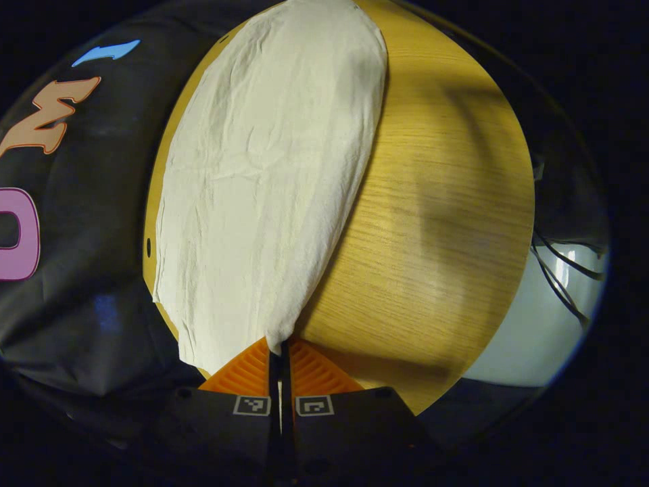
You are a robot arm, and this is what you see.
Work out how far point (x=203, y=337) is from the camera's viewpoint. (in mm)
~203 millimeters
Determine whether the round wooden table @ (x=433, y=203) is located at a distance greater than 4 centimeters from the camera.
yep
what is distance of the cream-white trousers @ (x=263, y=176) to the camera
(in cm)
~14.7 centimeters
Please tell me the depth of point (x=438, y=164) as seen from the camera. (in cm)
~8.5 centimeters
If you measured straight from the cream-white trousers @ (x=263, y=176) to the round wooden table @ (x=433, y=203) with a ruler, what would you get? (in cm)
~11.5 centimeters
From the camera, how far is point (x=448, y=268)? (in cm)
~8.6 centimeters
